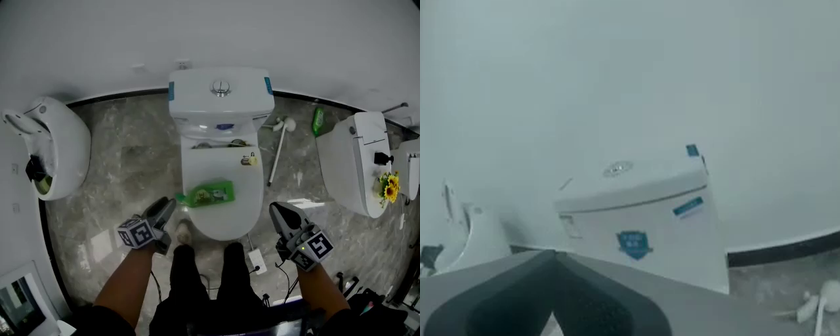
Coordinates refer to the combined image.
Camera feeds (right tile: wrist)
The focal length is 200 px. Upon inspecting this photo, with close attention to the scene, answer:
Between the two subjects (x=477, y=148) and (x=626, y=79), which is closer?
(x=626, y=79)

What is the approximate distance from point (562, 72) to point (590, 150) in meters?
0.546

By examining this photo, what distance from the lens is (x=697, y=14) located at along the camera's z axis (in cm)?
85.3

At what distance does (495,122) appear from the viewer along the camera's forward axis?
145.8cm

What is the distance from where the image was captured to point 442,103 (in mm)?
1553

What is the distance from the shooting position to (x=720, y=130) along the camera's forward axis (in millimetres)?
1097

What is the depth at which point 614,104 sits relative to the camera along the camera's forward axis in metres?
1.166

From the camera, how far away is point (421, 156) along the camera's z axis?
178.0 centimetres

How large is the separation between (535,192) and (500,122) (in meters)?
0.705

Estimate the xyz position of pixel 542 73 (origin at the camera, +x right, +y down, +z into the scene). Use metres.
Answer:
(-0.540, -0.624, 1.161)

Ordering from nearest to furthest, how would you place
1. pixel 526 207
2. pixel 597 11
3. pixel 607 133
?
1. pixel 597 11
2. pixel 607 133
3. pixel 526 207

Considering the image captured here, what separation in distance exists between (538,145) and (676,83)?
1.059m

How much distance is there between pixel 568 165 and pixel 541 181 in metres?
0.337

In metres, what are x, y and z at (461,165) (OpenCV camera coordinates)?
(-1.965, 0.017, 1.862)

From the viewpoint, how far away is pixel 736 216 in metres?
1.279

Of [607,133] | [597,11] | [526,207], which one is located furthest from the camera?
[526,207]

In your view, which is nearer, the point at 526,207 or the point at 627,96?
the point at 627,96

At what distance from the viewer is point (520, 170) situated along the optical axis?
1600 mm

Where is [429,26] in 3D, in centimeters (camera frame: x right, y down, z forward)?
(-198.7, -154.5, 114.3)

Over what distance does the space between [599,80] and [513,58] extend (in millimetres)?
680

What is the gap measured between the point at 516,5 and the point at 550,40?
1.261 feet

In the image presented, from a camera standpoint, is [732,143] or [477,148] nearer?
[732,143]

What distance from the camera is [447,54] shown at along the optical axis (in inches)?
49.46
